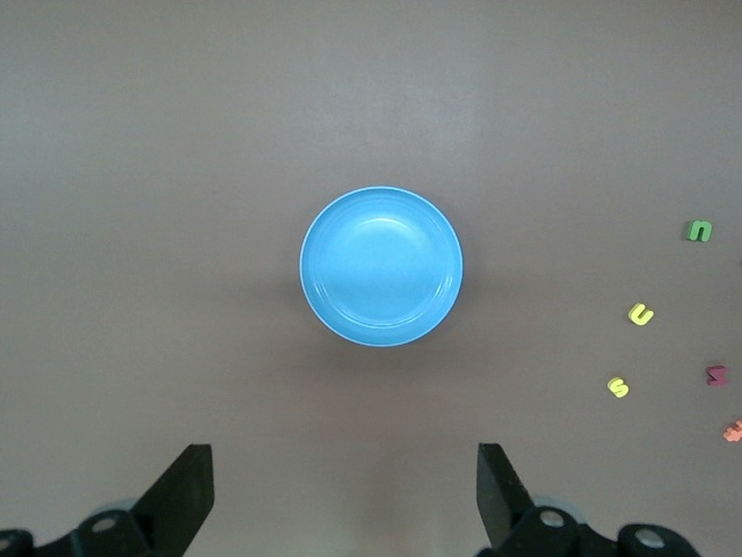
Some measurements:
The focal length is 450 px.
Question: Range to the blue plate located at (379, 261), in inches? Leave out the unit.
Answer: 22.2

Question: From the end effector's own viewpoint, up or down to point at the blue plate?
Answer: up

Question: Does the end effector need a leftward or rightward shift to align with the blue plate?
Answer: right

